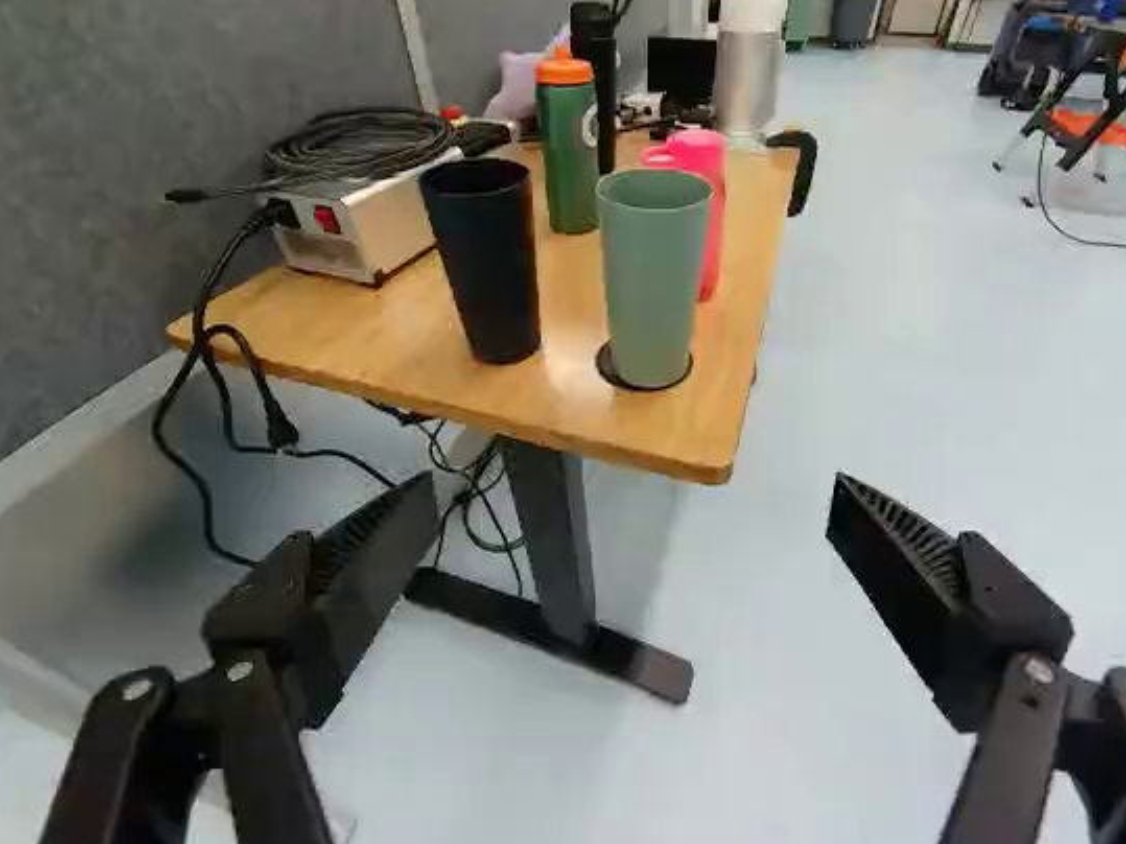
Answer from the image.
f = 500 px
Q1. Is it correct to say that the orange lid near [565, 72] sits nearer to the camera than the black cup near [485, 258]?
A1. no

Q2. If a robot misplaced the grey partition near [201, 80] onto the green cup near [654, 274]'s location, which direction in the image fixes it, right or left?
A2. left

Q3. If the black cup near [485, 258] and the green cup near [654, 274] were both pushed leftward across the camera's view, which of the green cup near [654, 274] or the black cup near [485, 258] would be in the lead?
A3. the black cup

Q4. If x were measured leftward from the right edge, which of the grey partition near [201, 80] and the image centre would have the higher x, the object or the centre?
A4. the object

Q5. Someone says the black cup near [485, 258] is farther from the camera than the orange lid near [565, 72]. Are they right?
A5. no

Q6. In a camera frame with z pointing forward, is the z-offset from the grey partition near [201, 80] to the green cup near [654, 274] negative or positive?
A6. negative

